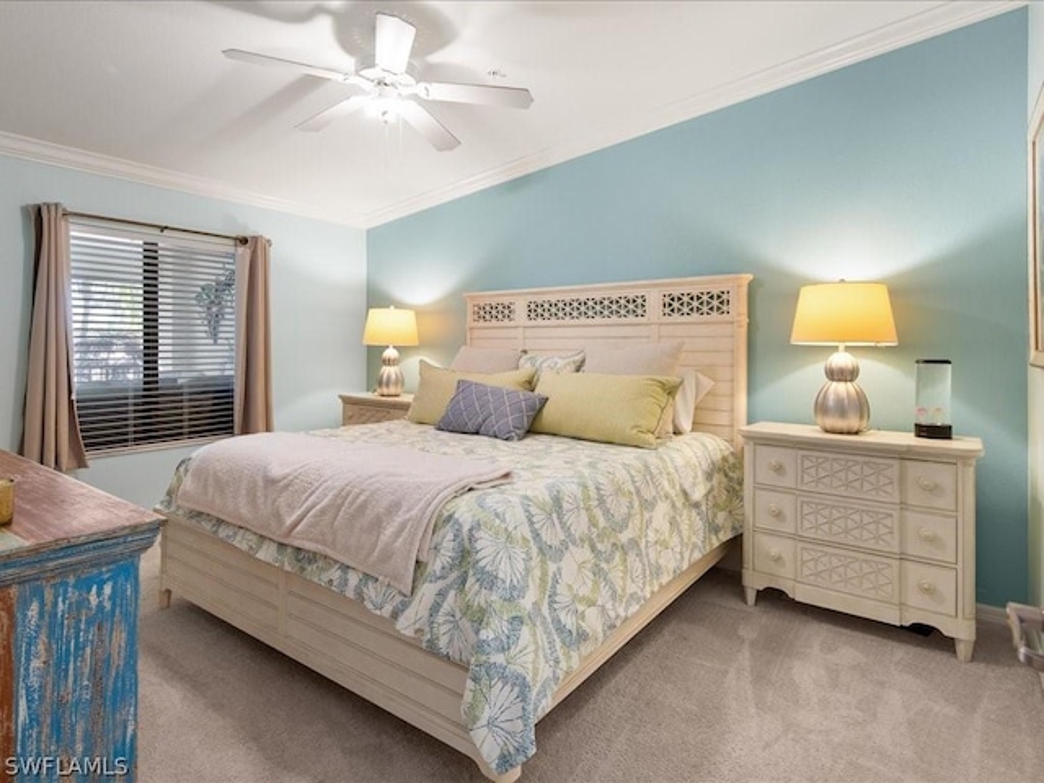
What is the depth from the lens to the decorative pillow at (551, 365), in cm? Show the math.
Opposite edges: (518, 365), (584, 363)
Real size parallel to the image plane ≈ 39.0 cm
Size in pixels = √((584 - 518)² + (365 - 363)²) = 66 px
Focal length ≈ 570 px
Distance = focal length · real size / size in pixels = 570 · 39.0 / 66 = 336.8 cm
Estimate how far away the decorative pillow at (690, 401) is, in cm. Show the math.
Opposite edges: (704, 374), (674, 432)
Real size parallel to the image plane ≈ 35.1 cm
Size in pixels = √((704 - 674)² + (432 - 374)²) = 65 px
Distance = focal length · real size / size in pixels = 570 · 35.1 / 65 = 307.8 cm
